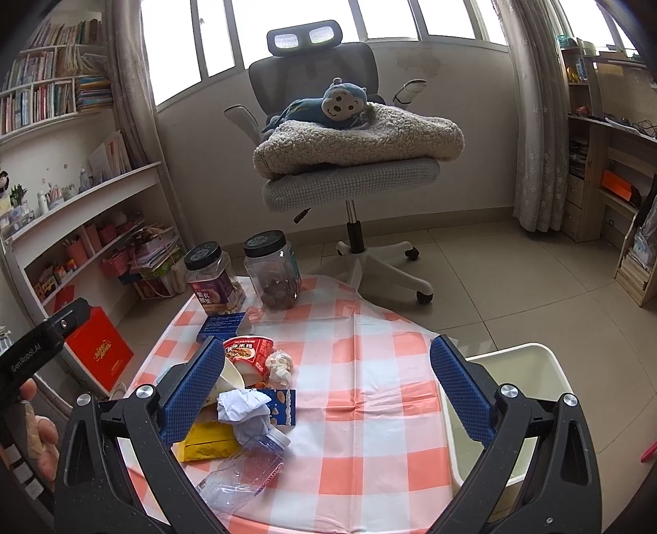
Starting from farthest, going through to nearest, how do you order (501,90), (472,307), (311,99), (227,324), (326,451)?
(501,90)
(472,307)
(311,99)
(227,324)
(326,451)

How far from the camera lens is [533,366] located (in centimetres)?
32.0

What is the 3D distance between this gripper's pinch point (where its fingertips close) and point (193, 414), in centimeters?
7.8

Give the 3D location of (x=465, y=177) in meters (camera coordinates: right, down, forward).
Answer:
(0.761, -0.508, 1.203)

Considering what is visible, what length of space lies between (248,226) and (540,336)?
1.52 m

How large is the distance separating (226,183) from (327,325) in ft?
3.79

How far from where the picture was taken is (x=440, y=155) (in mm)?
576

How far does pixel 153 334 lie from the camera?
100.2cm

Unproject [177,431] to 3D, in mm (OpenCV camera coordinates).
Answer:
(-52, 56, 62)

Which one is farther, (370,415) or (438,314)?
(438,314)

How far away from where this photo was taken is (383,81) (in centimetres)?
99.4

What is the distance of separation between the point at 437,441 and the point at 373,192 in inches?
20.33

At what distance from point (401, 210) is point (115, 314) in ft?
6.03

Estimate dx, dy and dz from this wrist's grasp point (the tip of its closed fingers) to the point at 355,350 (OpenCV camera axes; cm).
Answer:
(4.5, 10.5, 29.3)

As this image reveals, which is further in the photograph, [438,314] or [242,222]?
[242,222]

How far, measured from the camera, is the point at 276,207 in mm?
578

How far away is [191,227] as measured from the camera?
1437mm

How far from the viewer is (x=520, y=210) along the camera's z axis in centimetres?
107.6

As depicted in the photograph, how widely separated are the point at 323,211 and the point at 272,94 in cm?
71.2

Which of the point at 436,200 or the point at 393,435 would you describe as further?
the point at 436,200

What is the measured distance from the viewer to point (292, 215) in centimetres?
140.2

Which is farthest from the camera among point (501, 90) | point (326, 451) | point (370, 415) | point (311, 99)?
point (501, 90)

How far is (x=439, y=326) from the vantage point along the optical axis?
75.9 cm

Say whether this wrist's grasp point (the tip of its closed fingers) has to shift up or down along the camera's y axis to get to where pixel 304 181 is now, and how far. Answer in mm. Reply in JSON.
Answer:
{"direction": "up", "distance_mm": 237}

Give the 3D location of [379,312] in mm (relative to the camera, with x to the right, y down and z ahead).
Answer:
(109, 95, 536)

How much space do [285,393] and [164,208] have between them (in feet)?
4.69

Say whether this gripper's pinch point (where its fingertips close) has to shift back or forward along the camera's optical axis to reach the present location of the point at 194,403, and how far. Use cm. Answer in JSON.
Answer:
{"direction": "back", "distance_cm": 5.2}
